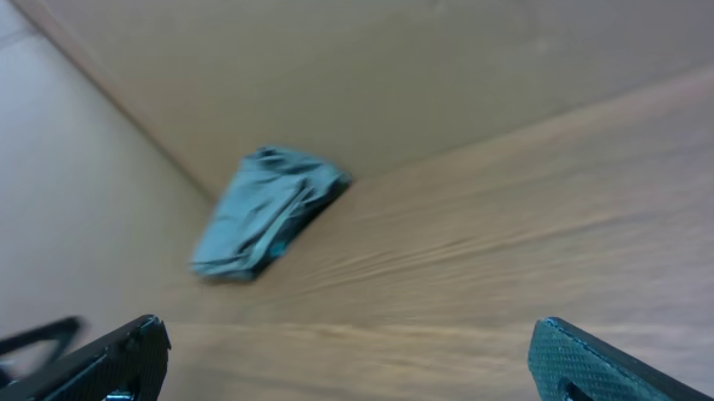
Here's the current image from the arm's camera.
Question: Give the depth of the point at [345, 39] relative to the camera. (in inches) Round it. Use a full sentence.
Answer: The scene depth at the point at [345, 39] is 25 in.

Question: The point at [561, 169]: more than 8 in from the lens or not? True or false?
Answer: True

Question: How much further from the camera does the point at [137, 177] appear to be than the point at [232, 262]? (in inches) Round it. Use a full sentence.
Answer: Depth-wise, the point at [137, 177] exceeds the point at [232, 262] by 13 in.

